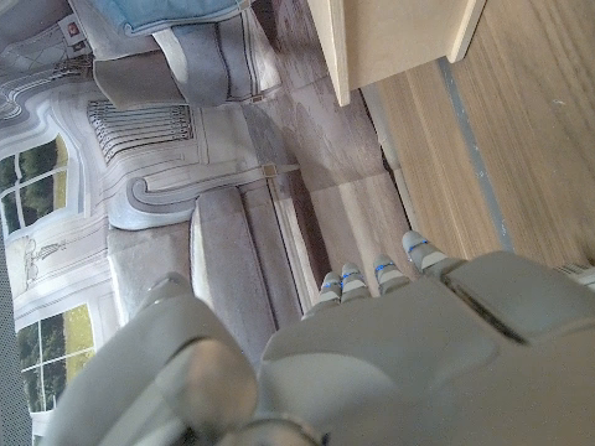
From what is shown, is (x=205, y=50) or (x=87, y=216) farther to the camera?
(x=205, y=50)

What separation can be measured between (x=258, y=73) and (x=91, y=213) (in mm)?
428

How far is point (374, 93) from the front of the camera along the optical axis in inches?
21.89

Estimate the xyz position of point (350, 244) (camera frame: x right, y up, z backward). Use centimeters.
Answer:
(9.4, -3.7, -48.8)

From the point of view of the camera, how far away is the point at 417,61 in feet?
0.780

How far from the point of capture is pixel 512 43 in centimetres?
18.3

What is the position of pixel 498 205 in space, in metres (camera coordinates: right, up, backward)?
(0.182, 0.015, -0.244)

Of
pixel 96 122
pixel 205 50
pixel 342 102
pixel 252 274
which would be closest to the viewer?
pixel 342 102

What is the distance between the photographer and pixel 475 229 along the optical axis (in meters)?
0.300

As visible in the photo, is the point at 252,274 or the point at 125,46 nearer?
the point at 252,274

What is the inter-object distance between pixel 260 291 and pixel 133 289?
22.5 cm

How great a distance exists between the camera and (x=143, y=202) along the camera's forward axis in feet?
1.635

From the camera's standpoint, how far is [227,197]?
1.626 feet

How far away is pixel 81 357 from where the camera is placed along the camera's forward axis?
49.4 cm

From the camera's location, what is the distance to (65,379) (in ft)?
1.618

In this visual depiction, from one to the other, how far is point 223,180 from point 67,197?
34.2cm

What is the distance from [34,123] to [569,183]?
2.977ft

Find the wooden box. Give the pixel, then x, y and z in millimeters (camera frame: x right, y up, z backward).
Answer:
[396, 45], at (77, 127, -219)
